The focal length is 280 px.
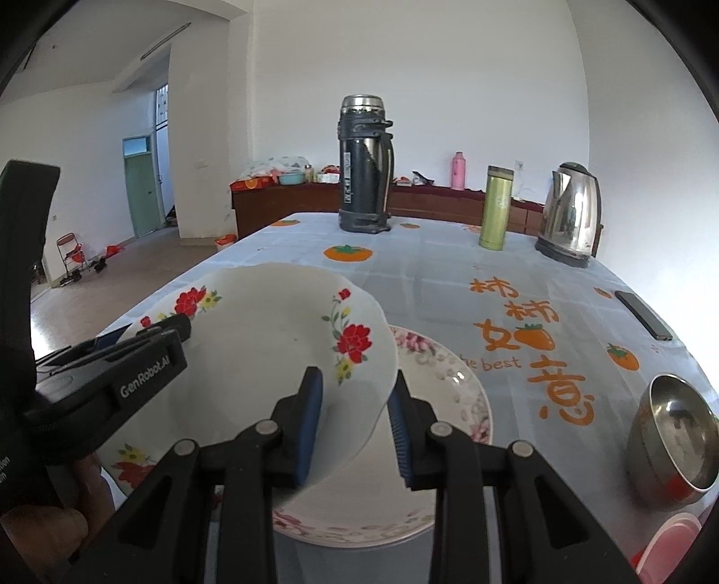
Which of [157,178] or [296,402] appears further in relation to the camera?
[157,178]

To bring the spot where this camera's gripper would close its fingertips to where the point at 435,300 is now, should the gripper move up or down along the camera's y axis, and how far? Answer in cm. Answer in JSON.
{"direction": "up", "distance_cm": 4.5}

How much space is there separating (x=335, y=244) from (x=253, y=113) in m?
2.959

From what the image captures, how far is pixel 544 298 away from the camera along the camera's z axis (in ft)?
1.128

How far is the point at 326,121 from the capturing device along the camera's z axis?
2283 mm

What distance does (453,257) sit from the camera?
0.482m

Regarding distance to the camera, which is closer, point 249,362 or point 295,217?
point 249,362

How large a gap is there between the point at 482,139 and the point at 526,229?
3.021 ft

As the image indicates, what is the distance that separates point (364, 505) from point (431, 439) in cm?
9.0

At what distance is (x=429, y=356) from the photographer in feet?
0.651

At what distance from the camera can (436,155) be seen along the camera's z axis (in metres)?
2.173

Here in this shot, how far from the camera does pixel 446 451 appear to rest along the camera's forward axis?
0.066 meters

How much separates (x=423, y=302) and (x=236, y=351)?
237 mm

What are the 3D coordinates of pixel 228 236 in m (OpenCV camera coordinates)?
(-1.436, -0.840, 2.934)

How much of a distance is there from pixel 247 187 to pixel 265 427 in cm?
279.5

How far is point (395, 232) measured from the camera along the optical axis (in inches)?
24.65

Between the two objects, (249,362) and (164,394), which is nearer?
(164,394)

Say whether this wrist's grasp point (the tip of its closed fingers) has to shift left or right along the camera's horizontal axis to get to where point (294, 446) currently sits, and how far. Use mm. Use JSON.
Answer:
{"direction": "left", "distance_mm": 18}

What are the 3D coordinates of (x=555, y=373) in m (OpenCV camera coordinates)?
(0.201, 0.064, 0.211)

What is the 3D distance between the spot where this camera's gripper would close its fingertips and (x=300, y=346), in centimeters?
5.0

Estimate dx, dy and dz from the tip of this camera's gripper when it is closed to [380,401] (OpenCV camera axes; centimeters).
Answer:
(1.0, 0.0, -2.8)

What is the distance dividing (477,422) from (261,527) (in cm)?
14.0

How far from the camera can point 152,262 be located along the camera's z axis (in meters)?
2.996

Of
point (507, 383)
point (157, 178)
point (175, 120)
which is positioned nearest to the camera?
point (507, 383)

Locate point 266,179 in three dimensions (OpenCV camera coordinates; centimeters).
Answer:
(-82.6, -125.6, 239.4)

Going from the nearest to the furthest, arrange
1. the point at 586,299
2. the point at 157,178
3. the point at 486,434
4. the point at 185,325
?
the point at 486,434 < the point at 185,325 < the point at 586,299 < the point at 157,178

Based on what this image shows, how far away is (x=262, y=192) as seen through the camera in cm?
237.2
